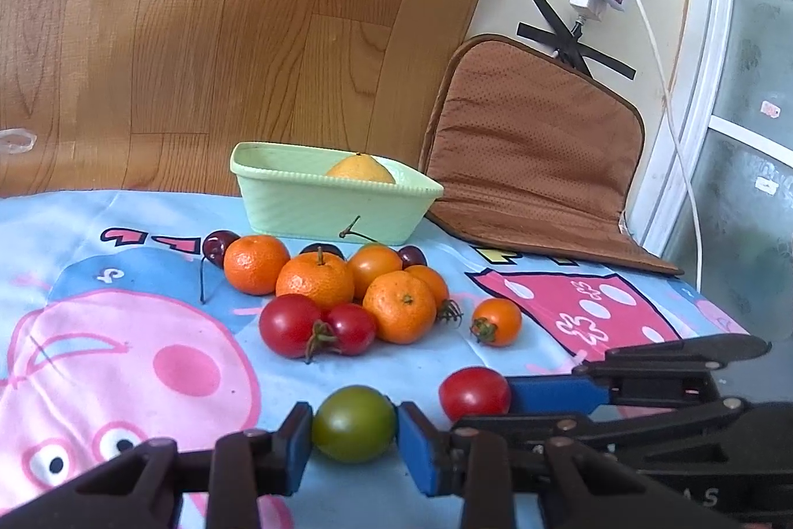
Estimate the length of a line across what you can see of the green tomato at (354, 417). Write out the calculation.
True size ≈ 2.8 cm
Endpoints: (354, 385), (354, 463)
Size in pixels = 463 − 385 = 78 px
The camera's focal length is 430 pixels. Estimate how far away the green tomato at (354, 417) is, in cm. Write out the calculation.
Depth = focal length × true size ÷ size in pixels = 430 × 2.8 ÷ 78 = 15.4 cm
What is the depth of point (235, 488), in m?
0.076
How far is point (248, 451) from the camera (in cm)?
9.5
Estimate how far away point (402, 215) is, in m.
0.325
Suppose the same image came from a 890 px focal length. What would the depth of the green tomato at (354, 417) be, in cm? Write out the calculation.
Depth = focal length × true size ÷ size in pixels = 890 × 2.8 ÷ 78 = 31.9 cm
